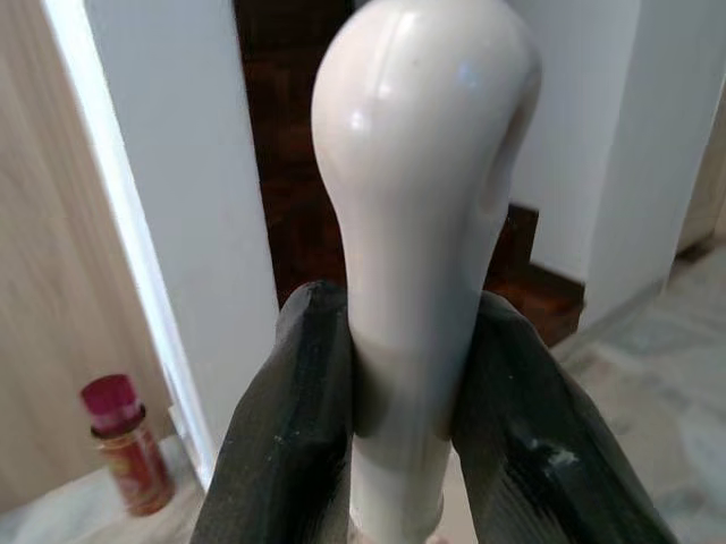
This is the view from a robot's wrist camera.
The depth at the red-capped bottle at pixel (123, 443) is 85 centimetres.
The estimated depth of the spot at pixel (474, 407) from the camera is 7 centimetres.
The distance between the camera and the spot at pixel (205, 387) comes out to 66 centimetres.
